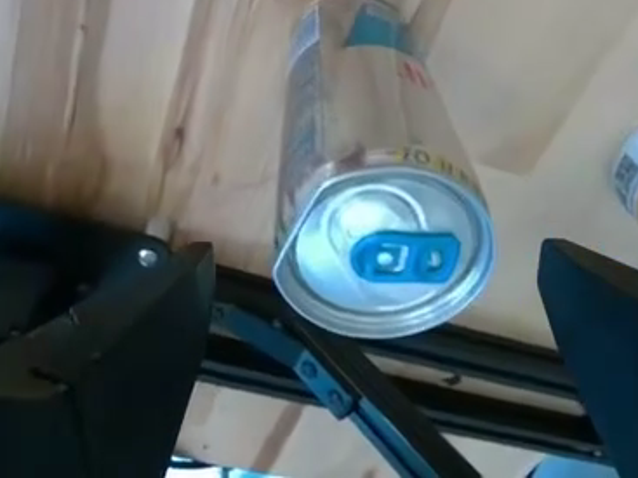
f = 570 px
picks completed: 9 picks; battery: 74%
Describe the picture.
A drink can with its tabbed end facing the camera is seen between dark gripper jaws, with pale wooden boards and black rails around it.
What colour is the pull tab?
The pull tab is blue.
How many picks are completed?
9 picks are completed.
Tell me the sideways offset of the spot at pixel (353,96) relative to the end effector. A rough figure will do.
4 mm to the left.
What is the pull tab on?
It is on the silver end of a drink can.
